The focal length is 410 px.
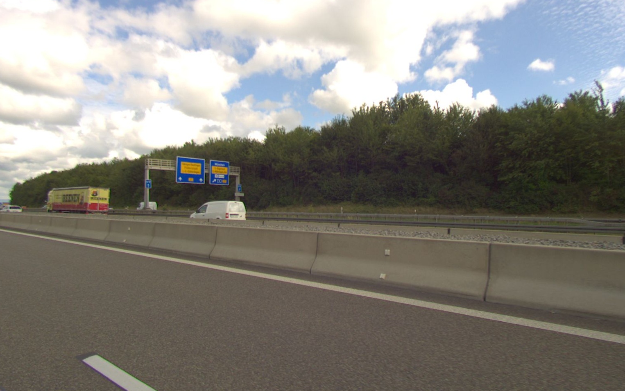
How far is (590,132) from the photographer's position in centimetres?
3899

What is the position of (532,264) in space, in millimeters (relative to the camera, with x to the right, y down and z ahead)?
(3048, 932, 5575)

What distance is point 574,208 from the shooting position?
40470 mm

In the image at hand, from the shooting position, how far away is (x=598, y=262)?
5.11 m

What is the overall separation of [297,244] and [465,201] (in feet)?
143

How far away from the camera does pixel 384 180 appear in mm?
60199

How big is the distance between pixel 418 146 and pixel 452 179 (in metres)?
6.06

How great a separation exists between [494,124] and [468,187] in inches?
324

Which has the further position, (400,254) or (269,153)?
(269,153)

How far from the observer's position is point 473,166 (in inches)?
1861

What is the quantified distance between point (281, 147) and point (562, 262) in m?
74.3

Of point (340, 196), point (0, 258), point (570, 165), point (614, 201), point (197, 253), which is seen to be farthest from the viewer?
point (340, 196)

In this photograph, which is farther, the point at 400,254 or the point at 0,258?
the point at 0,258

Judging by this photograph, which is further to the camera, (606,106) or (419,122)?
(419,122)

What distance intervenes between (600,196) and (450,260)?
4312cm

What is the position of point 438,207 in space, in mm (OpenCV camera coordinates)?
(15726, 1444, 50441)

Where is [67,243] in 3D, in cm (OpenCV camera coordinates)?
(-952, 180, 1619)

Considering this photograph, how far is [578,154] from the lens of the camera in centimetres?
4109

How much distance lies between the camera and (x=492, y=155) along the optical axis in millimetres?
46159

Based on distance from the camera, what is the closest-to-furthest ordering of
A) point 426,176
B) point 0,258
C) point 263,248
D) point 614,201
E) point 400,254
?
point 400,254, point 263,248, point 0,258, point 614,201, point 426,176

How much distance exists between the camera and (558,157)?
42042 mm

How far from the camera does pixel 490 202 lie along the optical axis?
46.2 m

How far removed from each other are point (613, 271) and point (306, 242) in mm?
5250
